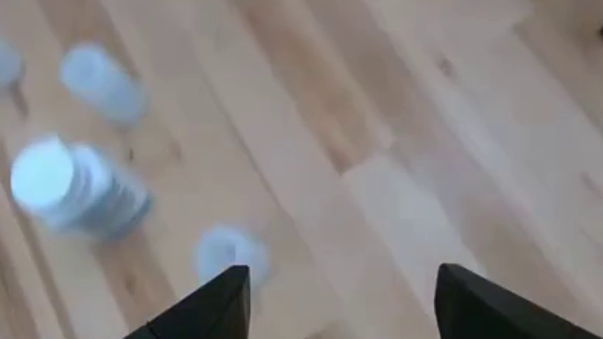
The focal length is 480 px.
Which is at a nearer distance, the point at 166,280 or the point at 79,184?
the point at 79,184

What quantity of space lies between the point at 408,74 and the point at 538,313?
28.1cm

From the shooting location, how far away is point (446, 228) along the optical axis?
0.308 m

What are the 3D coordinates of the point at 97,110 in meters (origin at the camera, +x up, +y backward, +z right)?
(0.045, -0.373, -0.157)

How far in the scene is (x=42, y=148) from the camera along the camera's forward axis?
0.904 ft

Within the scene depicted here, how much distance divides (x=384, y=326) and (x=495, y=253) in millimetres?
83

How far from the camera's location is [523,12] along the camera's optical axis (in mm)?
341

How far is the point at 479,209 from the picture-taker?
0.309 m

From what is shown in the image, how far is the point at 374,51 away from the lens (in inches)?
13.81

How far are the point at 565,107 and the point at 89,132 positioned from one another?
1.108 ft

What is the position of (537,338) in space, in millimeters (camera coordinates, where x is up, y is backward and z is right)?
(-25, -68, 34)

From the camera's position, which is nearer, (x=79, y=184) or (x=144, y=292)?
(x=79, y=184)

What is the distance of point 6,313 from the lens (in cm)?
33.9

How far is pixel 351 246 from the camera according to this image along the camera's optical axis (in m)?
0.315

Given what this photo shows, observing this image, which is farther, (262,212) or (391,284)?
(262,212)

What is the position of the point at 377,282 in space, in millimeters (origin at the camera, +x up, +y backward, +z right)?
(-72, -306, 49)

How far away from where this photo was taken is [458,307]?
9.2cm

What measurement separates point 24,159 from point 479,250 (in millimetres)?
277

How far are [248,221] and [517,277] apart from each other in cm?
17.7

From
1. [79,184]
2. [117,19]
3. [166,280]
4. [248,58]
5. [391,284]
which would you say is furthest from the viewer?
[117,19]

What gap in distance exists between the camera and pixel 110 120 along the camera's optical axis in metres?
0.369

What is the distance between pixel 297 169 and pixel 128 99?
0.426 ft

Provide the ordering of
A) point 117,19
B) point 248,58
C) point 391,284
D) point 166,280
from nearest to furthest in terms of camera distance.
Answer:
point 391,284
point 166,280
point 248,58
point 117,19
